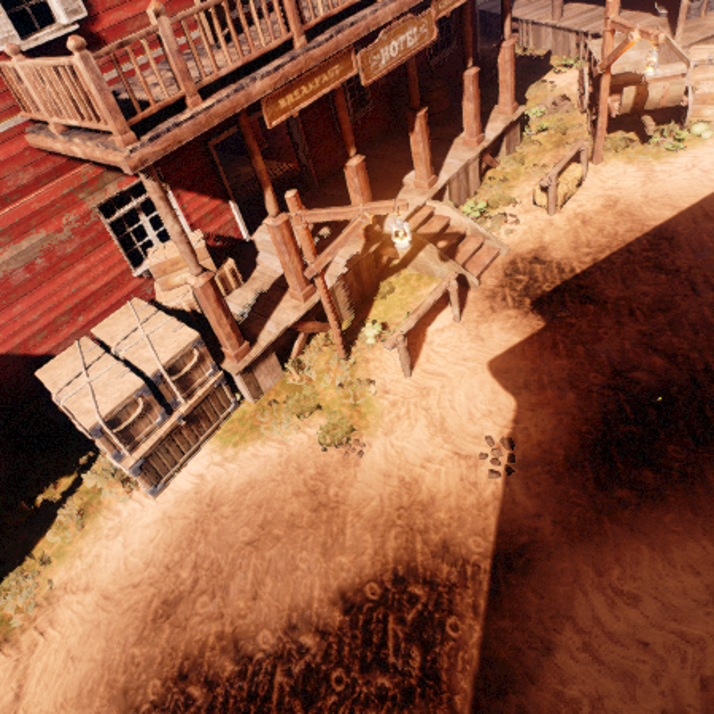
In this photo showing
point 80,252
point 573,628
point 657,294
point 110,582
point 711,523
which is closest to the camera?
point 573,628

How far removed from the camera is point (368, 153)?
496 inches

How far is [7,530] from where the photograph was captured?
8.05 m

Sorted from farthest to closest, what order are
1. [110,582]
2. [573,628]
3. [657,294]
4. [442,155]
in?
[442,155], [657,294], [110,582], [573,628]

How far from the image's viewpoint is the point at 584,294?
918cm

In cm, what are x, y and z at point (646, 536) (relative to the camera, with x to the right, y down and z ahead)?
(327, 201, 639)

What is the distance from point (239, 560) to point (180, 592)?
34.0 inches

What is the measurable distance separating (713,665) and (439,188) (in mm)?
8555

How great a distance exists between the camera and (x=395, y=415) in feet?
26.8

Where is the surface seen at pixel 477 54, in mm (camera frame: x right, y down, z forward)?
(3684, -9337, 15226)

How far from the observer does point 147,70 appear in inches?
310

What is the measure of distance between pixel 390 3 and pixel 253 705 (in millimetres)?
9416

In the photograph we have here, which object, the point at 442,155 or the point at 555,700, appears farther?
the point at 442,155

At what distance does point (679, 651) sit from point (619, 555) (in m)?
0.96

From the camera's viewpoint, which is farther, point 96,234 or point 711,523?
point 96,234

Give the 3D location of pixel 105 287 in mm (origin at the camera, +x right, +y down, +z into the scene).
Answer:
(-4619, -1301, 8865)

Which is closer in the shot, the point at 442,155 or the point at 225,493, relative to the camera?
the point at 225,493

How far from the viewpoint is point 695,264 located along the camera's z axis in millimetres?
9156

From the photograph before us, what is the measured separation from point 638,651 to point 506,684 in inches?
53.4

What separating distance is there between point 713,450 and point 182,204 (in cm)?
918

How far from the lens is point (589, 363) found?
8185 millimetres

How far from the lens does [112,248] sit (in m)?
8.68

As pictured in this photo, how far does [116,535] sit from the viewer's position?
25.2ft
